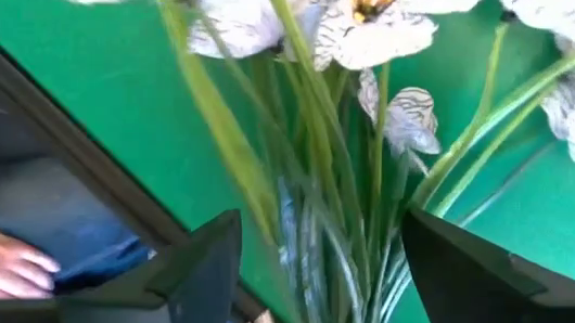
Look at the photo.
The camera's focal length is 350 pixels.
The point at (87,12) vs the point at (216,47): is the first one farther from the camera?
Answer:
Yes.
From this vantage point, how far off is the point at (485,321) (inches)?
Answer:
2.6
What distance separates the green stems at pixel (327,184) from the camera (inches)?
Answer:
4.4
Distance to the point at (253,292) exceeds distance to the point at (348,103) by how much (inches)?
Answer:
1.4
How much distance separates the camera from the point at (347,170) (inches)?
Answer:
4.3
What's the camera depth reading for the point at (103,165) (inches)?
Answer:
5.6
